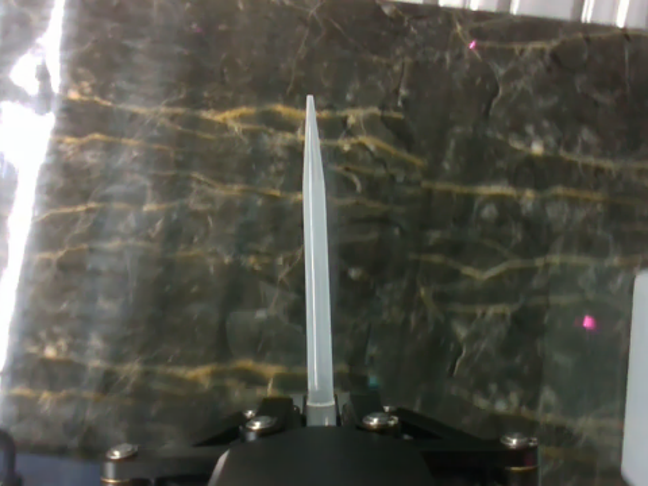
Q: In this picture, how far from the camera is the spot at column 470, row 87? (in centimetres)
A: Depth: 33 centimetres.
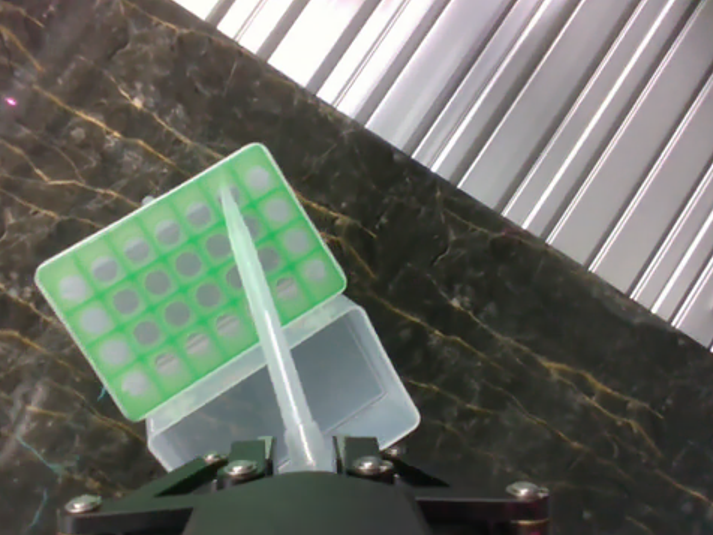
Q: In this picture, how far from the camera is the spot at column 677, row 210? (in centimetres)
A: Depth: 53 centimetres.
